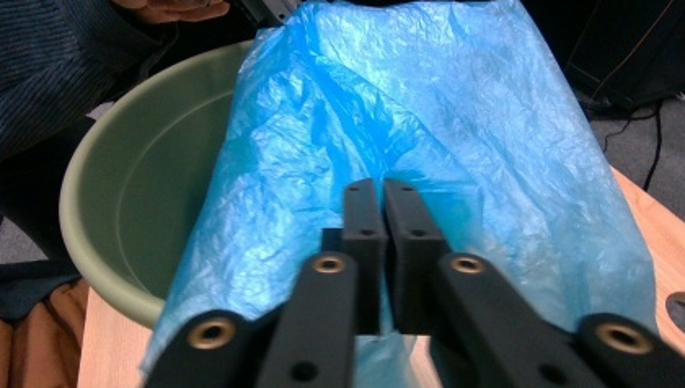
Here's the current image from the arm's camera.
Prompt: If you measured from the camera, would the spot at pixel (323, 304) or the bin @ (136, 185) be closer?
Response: The spot at pixel (323, 304)

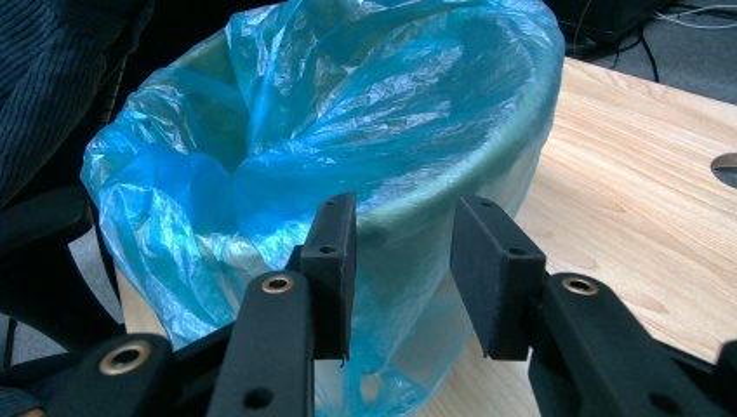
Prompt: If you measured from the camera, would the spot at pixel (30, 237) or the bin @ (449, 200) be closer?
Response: The bin @ (449, 200)

